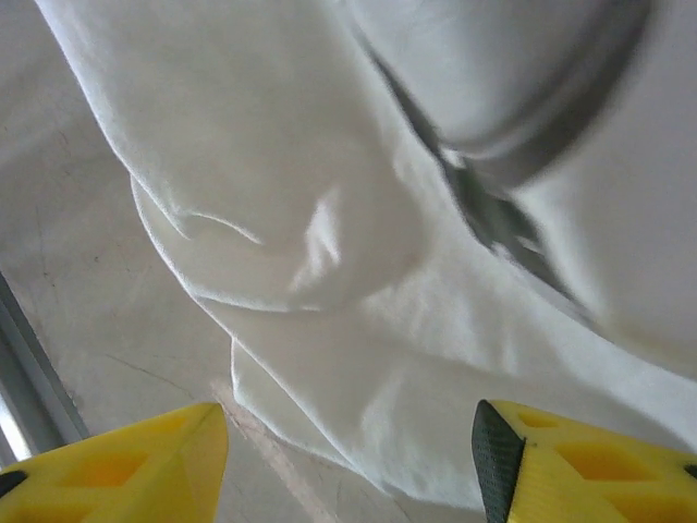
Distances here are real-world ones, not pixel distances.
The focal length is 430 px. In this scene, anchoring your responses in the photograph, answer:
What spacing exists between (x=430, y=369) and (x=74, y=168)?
0.830 ft

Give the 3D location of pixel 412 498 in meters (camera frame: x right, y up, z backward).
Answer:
(0.026, -0.089, -0.161)

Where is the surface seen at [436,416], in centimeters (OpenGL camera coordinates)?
(3.6, -6.0, -16.6)

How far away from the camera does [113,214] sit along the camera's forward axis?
25.0cm

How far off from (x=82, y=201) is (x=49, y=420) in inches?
4.98

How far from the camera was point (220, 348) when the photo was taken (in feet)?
0.666

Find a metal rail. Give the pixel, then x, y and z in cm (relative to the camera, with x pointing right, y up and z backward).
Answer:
(27,371), at (-17.4, -6.0, -23.4)

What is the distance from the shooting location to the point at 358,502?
0.543 feet

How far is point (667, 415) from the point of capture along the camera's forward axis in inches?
5.69

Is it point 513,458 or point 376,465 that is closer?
point 513,458

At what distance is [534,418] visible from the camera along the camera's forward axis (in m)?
0.080

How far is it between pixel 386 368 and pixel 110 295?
15.8 cm

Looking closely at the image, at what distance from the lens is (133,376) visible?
21.3cm

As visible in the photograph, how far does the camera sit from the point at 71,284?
24.3 centimetres

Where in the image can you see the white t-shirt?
(359, 271)

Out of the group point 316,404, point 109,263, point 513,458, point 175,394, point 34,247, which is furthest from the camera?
point 34,247

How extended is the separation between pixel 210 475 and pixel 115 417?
0.502ft

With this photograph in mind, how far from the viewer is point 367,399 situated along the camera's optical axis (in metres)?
0.174

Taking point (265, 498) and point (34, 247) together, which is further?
point (34, 247)
